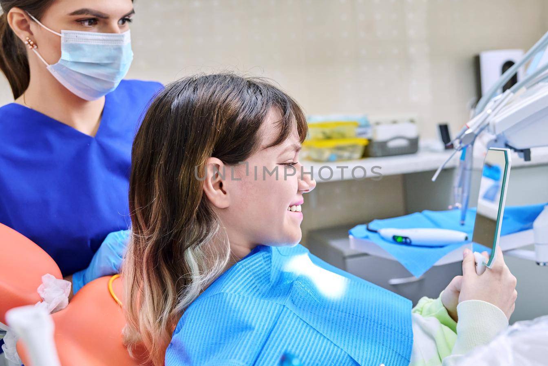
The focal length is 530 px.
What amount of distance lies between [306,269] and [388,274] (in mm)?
1285

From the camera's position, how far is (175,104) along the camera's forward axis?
0.94 m

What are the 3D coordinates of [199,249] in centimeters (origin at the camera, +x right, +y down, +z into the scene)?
(-13, 12, 95)

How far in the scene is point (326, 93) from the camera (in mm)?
2799

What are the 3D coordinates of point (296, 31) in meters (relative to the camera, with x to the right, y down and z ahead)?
(0.11, -0.78, 2.72)

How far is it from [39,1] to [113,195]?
0.48m

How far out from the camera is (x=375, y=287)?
43.4 inches

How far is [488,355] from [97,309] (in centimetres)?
70

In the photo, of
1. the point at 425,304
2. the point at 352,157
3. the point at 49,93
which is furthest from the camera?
the point at 352,157

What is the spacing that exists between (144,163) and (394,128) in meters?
1.81

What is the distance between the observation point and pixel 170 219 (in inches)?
36.3

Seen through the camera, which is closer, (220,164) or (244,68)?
(220,164)

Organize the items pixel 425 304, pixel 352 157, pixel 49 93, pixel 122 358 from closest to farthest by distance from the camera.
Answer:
pixel 122 358 → pixel 425 304 → pixel 49 93 → pixel 352 157

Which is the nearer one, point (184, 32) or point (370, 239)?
point (370, 239)

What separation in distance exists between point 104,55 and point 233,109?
54 centimetres

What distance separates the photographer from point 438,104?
2.97 m

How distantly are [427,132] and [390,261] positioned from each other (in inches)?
40.0

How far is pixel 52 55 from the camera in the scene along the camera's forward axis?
1288 millimetres

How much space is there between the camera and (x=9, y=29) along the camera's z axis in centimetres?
138

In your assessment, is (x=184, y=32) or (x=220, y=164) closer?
(x=220, y=164)

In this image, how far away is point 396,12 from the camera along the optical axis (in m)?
2.85

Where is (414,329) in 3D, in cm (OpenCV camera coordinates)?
(27, 28, 102)

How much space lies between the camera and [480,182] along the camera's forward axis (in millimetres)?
1329
